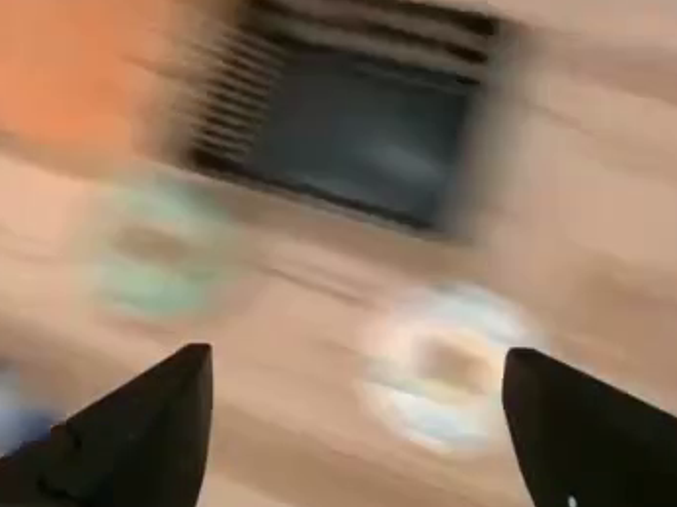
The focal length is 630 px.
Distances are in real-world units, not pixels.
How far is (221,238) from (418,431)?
146 millimetres

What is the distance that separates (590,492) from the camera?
8.1cm

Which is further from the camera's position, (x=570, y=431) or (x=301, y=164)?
(x=301, y=164)

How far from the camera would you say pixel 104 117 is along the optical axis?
36.3 cm

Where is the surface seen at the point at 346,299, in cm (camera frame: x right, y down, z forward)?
(0.4, 2.4, 33.8)

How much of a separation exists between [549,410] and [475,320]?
0.24 m

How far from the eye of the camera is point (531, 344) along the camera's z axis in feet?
1.08

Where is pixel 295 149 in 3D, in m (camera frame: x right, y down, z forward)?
(-0.024, -0.057, 0.349)

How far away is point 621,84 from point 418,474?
228 mm

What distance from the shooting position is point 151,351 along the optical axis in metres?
0.34

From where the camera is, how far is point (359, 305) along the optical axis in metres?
0.34

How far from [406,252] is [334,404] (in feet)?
0.29

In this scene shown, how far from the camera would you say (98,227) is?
0.35 meters

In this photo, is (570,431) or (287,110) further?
(287,110)

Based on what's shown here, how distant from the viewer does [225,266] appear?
0.35m

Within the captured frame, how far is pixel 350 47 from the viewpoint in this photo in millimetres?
356

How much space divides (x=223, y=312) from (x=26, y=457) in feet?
0.91

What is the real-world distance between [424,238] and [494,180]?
0.157 feet

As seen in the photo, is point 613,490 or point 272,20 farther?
point 272,20

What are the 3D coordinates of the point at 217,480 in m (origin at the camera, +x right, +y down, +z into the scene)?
(-0.064, 0.120, 0.330)

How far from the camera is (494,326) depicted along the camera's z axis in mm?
331
